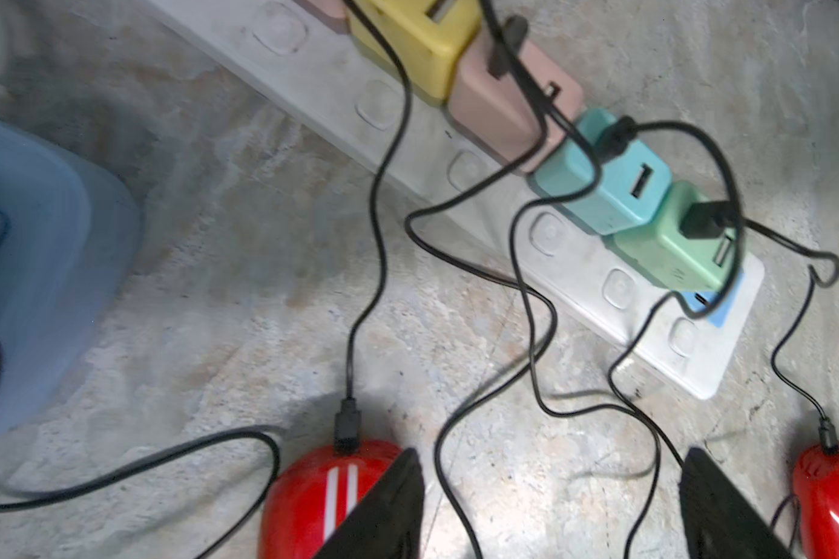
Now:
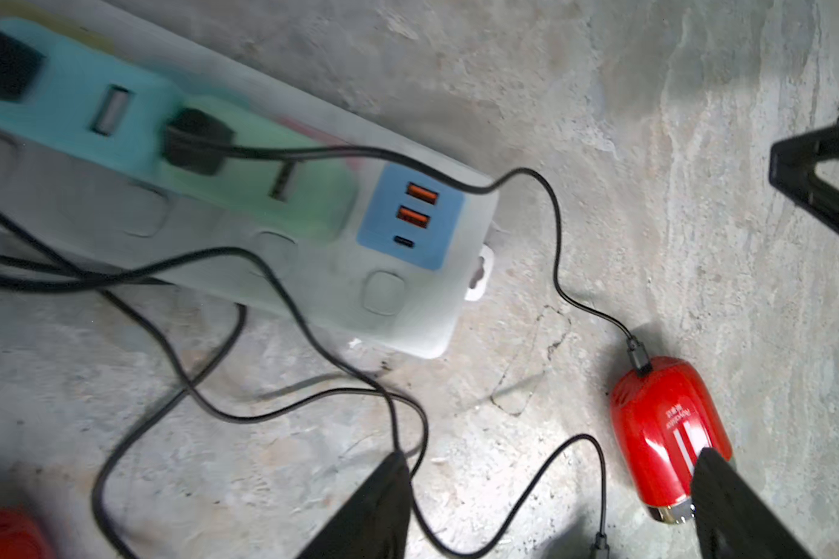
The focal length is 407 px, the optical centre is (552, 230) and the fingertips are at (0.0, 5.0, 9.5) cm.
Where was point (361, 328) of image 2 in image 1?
[666, 362]
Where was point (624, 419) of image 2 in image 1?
[812, 489]
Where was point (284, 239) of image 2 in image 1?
[628, 278]
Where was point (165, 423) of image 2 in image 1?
[492, 400]
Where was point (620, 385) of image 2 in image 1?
[806, 458]
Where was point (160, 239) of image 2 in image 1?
[557, 259]
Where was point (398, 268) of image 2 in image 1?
[695, 319]
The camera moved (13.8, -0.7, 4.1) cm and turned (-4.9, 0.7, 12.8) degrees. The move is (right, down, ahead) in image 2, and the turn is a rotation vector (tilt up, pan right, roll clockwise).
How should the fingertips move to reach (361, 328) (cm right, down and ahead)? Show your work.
Match in image 1: (666, 362)
Lens distortion: small
With the camera's turn undone = (666, 362) rotated by (4.9, -0.7, -12.8) degrees = (680, 297)
Shift in x = 680 − 361 = 319 px
Pixels from centre = 680 − 552 = 128 px
Depth = (focal length × move right − pixels from centre × move ahead) / shift = (407 × 13.8 − 128 × 4.1) / 319 = (5616.6 − 524.8) / 319 = 5091.8 / 319 = 16.0 cm
Right of the camera ≈ -7.5 cm
Down from the camera ≈ 3.6 cm
From the fingertips = (right, down, depth) − fingertips = (-7.5, 3.6, 16.0) − (0.0, 5.0, 9.5) = (-7.5, -1.4, 6.5) cm
Between the fingers? no
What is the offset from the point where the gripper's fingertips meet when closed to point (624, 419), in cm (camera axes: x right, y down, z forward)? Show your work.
Match in image 1: (812, 489)
Lens distortion: small
With the camera's turn undone = (812, 489) rotated by (4.9, -0.7, -12.8) degrees = (839, 382)
Shift in x = 839 − 624 = 215 px
Pixels from centre = 839 − 552 = 287 px
Depth = (focal length × move right − pixels from centre × move ahead) / shift = (407 × 13.8 − 287 × 4.1) / 215 = (5616.6 − 1176.7) / 215 = 4439.9 / 215 = 20.7 cm
Right of the camera ≈ 3.7 cm
Down from the camera ≈ 9.0 cm
From the fingertips = (right, down, depth) − fingertips = (3.7, 9.0, 20.7) − (0.0, 5.0, 9.5) = (3.7, 4.0, 11.2) cm
Between the fingers? no
